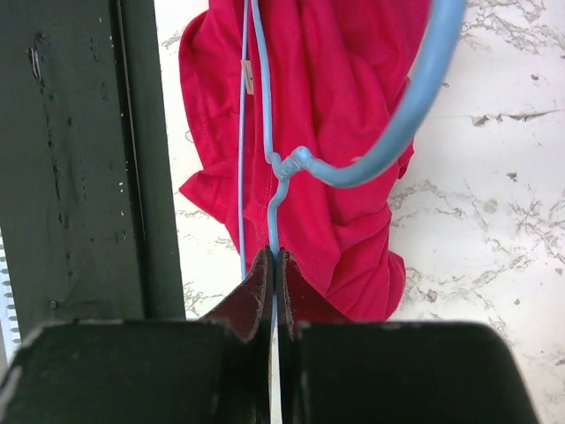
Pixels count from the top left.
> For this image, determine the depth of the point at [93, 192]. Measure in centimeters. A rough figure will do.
29 cm
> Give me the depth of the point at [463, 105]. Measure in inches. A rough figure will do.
12 in
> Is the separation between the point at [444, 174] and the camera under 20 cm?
no
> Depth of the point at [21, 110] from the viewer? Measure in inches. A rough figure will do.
11 in
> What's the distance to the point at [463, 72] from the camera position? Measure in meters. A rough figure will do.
0.29 m
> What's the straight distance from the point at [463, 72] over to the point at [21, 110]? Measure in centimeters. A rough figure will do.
37 cm
